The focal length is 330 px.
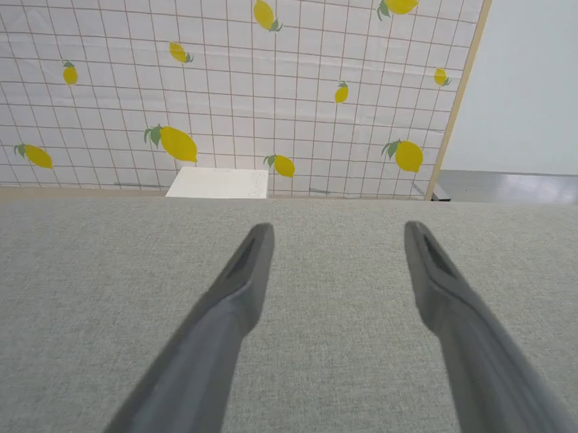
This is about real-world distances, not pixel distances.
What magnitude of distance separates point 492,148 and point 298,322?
1.112 metres

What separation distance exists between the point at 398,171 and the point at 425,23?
1.188ft

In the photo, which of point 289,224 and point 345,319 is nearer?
point 345,319

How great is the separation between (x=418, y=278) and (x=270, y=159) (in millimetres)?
800

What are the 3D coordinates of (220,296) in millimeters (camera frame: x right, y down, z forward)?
(-17, 20, 84)

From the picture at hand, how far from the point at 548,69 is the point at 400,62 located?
1.865 feet

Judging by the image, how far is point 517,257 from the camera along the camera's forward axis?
0.946ft

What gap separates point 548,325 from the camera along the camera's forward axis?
0.731 feet

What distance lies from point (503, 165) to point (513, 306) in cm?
106.3

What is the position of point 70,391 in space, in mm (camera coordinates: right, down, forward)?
(-122, 98, 193)

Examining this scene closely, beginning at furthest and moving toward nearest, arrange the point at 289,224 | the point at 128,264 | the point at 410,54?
1. the point at 410,54
2. the point at 289,224
3. the point at 128,264

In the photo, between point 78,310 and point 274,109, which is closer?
point 78,310

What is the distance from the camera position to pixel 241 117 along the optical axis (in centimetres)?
80.2

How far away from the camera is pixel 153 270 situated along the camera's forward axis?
0.273 metres

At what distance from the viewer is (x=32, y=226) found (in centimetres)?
33.2

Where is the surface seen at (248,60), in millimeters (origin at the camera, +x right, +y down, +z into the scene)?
(-89, -347, 727)

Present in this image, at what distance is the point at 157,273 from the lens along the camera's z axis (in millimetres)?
271

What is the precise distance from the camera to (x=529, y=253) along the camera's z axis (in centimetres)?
29.5

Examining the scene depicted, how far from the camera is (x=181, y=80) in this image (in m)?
0.752

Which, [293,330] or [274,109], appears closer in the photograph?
[293,330]

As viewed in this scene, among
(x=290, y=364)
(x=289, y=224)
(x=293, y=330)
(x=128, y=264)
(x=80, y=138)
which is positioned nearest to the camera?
(x=290, y=364)

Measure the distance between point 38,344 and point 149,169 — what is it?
0.725 m

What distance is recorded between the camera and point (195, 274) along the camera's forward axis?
0.268 m
